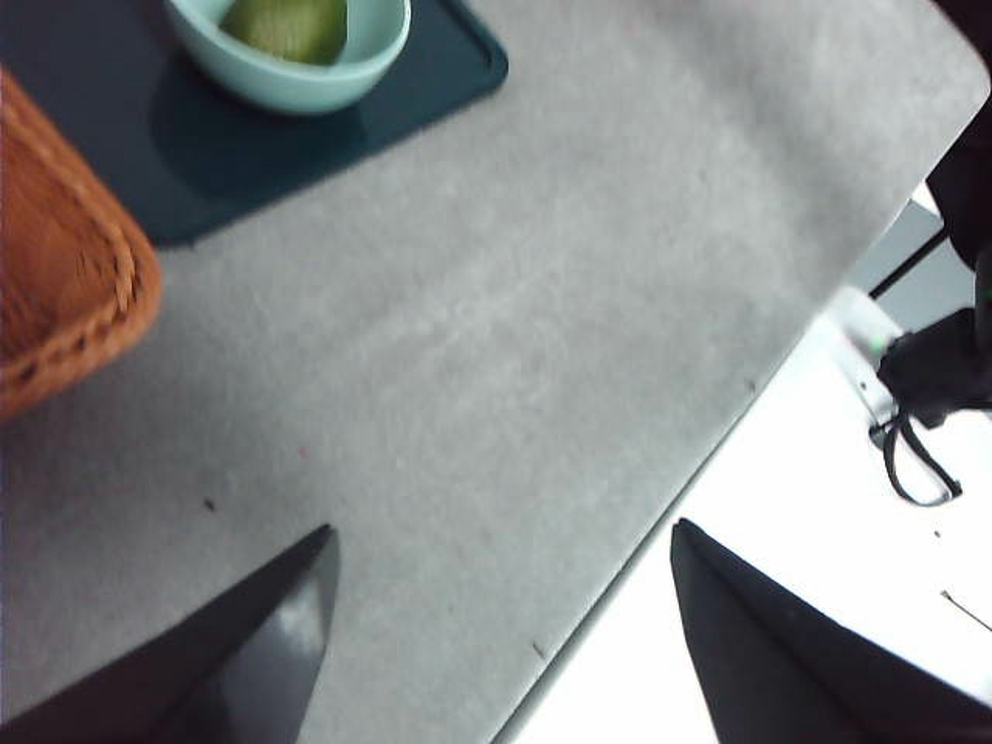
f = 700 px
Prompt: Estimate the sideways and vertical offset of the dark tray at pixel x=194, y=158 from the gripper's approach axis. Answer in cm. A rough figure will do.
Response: 16 cm to the left and 5 cm up.

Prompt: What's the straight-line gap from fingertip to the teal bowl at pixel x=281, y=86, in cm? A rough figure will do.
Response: About 30 cm.

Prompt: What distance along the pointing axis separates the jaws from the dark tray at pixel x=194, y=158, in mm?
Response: About 260 mm.

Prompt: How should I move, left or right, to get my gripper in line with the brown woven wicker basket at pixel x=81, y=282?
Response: Left.

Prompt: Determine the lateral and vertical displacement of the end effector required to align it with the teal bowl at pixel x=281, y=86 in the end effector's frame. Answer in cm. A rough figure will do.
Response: 11 cm to the left and 8 cm up.

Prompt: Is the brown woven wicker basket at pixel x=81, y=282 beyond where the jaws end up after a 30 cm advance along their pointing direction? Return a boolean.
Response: False

